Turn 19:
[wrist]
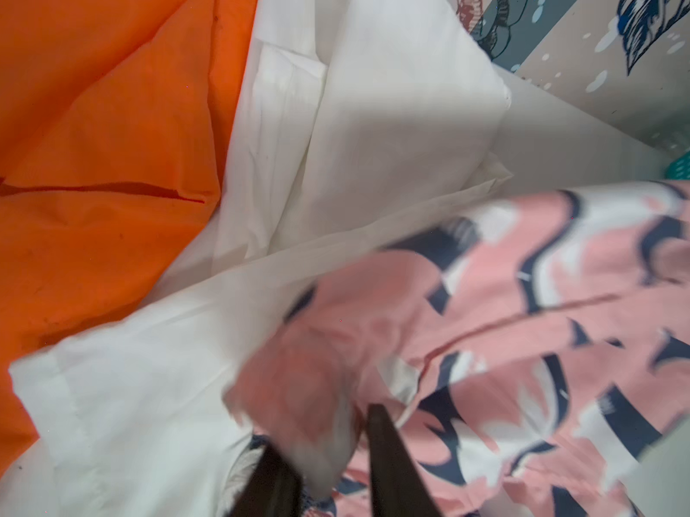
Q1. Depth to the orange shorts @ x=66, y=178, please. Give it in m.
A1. 0.166 metres

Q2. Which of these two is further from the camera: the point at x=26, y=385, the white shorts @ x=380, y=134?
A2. the white shorts @ x=380, y=134

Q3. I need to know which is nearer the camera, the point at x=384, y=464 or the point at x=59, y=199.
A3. the point at x=384, y=464

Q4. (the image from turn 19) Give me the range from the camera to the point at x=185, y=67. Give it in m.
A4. 0.178 metres

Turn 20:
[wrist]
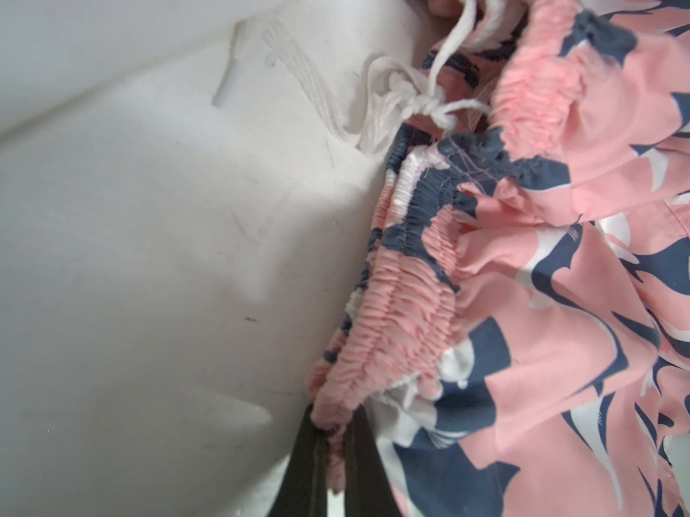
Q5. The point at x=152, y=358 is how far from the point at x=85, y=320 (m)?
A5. 0.016 metres

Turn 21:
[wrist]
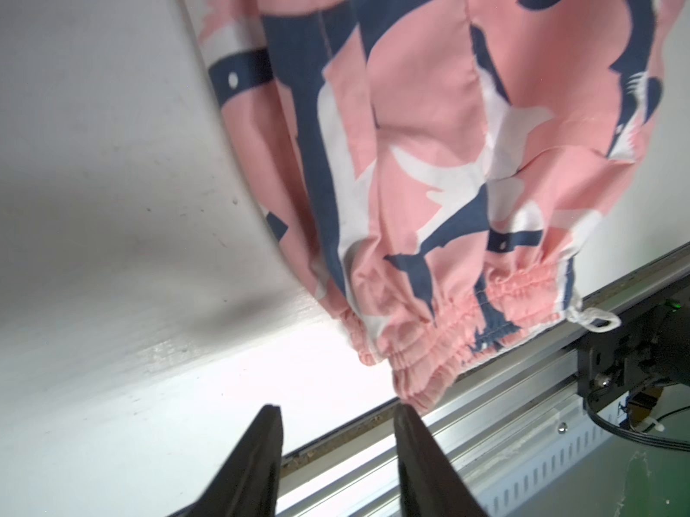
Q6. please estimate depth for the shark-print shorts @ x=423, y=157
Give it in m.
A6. 0.123 metres

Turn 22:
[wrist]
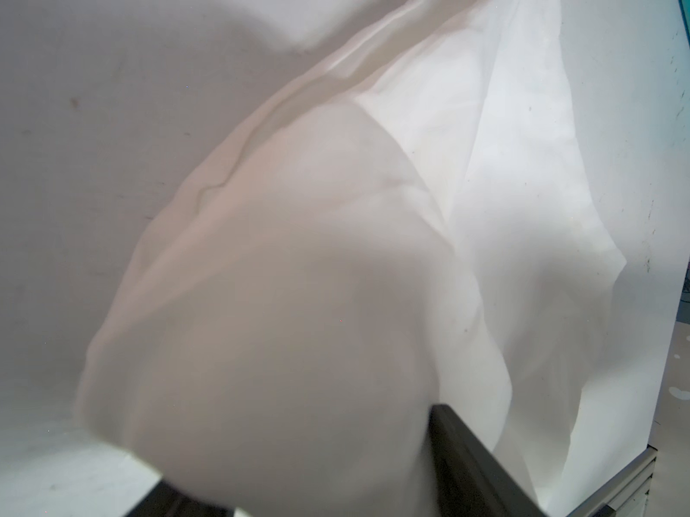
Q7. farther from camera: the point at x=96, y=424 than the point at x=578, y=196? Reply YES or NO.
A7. NO

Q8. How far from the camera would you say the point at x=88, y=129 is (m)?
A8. 0.081 metres

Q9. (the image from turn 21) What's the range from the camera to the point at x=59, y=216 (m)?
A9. 0.105 metres

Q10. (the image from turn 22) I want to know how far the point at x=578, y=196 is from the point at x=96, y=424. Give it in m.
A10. 0.312 metres

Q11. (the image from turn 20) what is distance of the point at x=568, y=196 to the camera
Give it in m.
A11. 0.095 metres

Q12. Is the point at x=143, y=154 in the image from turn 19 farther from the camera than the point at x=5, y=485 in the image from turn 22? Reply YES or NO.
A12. YES

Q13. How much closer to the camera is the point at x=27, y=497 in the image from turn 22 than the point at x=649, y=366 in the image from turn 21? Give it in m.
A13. 0.175 metres

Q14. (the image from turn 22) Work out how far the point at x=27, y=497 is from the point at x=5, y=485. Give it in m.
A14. 0.007 metres

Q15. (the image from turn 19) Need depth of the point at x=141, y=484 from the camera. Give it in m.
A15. 0.163 metres

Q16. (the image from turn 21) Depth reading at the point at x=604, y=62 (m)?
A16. 0.130 metres

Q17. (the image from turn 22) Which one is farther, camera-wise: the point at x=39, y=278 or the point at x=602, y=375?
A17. the point at x=602, y=375

